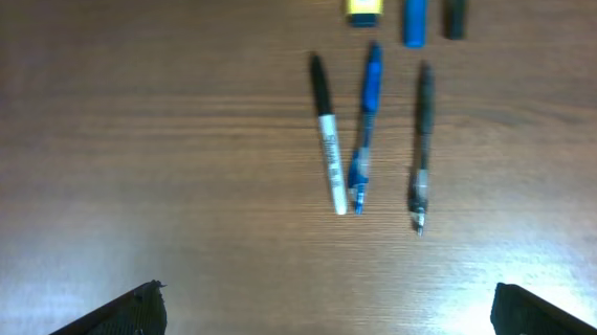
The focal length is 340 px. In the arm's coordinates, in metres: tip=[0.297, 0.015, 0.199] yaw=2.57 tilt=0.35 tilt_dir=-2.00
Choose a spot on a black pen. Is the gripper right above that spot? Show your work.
Black pen: at (322, 97)
Where the gripper would land: (345, 195)
Gap right in the picture ≈ -0.020 m
Gap up in the picture ≈ 0.085 m
Picture right, in the arm's axes = (cos(yaw), sin(yaw)) = (cos(2.57), sin(2.57)) = (-0.841, 0.541)
Picture up, in the arm's axes = (-sin(yaw), cos(yaw)) = (-0.541, -0.841)
Move = gap right * picture right + gap up * picture up = -0.020 * (-0.841, 0.541) + 0.085 * (-0.541, -0.841) = (-0.029, -0.082) m
New position = tip + move = (0.297, 0.015) + (-0.029, -0.082) = (0.268, -0.067) m
Length of the move = sqrt((-0.029)^2 + (-0.082)^2) = 0.087 m
Lined up (within 0.02 m)? 0.087 >= 0.02, so no
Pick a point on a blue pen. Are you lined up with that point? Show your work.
Blue pen: at (359, 170)
Where the gripper would land: (345, 195)
Gap right in the picture ≈ 0.013 m
Gap up in the picture ≈ 0.023 m
Picture right, in the arm's axes = (cos(yaw), sin(yaw)) = (cos(2.57), sin(2.57)) = (-0.841, 0.541)
Picture up, in the arm's axes = (-sin(yaw), cos(yaw)) = (-0.541, -0.841)
Move = gap right * picture right + gap up * picture up = 0.013 * (-0.841, 0.541) + 0.023 * (-0.541, -0.841) = (-0.023, -0.012) m
New position = tip + move = (0.297, 0.015) + (-0.023, -0.012) = (0.274, 0.003) m
Length of the move = sqrt((-0.023)^2 + (-0.012)^2) = 0.026 m
Lined up (within 0.02 m)? 0.026 >= 0.02, so no
